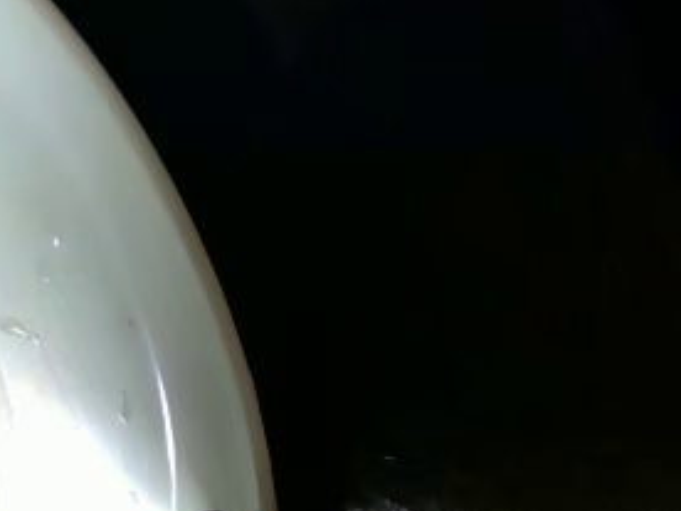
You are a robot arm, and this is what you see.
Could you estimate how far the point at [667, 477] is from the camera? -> Approx. 10.3 centimetres.
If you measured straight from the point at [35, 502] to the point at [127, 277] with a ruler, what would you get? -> Approx. 3.5 centimetres.
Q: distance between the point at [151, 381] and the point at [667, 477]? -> Approx. 6.5 centimetres.
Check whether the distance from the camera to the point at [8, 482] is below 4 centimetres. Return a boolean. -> False
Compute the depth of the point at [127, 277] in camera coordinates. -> Approx. 9.7 centimetres.
